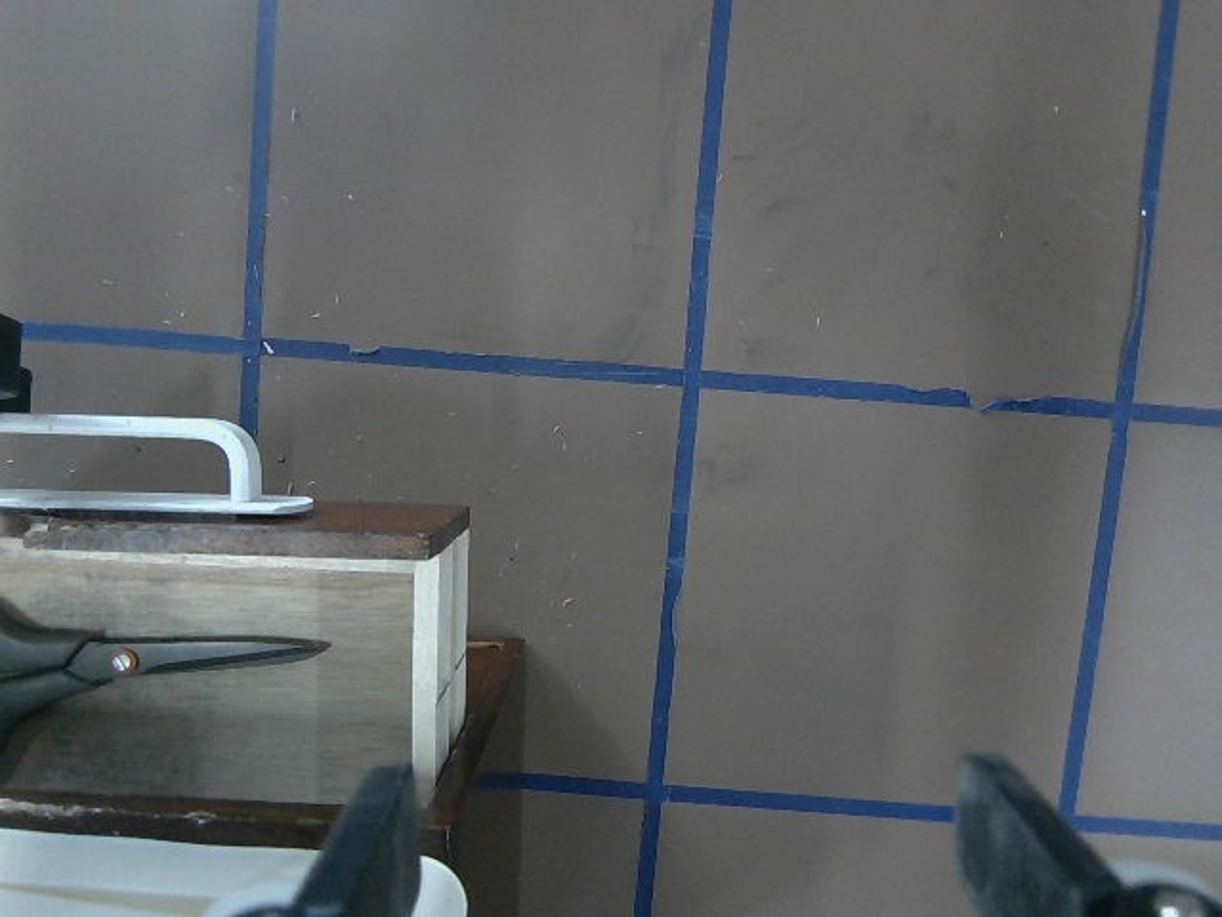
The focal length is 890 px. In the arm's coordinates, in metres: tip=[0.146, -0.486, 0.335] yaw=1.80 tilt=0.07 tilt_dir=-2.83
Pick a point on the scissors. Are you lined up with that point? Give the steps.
Scissors: at (48, 663)
Spot straight below the gripper: (645, 544)
Error right in the image ≈ -0.250 m
Error up in the image ≈ -0.027 m
Image right, in the arm's axes = (cos(yaw), sin(yaw)) = (cos(1.80), sin(1.80)) = (-0.227, 0.974)
Image up, in the arm's axes = (-sin(yaw), cos(yaw)) = (-0.974, -0.227)
Move = error right * image right + error up * image up = -0.250 * (-0.227, 0.974) + (-0.027) * (-0.974, -0.227) = (0.083, -0.237) m
Target = tip + move = (0.146, -0.486) + (0.083, -0.237) = (0.229, -0.723) m
Distance to move = sqrt(0.083^2 + (-0.237)^2) = 0.251 m
Lined up (within 0.02 m)? 0.251 >= 0.02, so no
